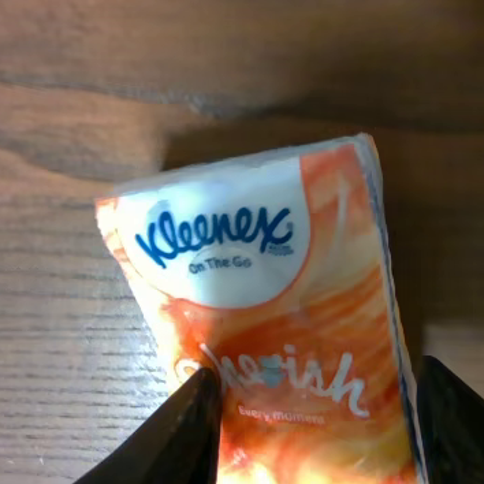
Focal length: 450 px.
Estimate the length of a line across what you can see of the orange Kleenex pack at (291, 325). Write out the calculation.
Physical span ≈ 4.9 cm
Opposite edges: (158, 347), (397, 309)
Span in pixels = √((397 − 158)² + (347 − 309)²) = 242 px
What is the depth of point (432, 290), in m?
0.110
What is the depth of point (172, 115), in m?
0.103
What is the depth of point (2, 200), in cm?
11.0
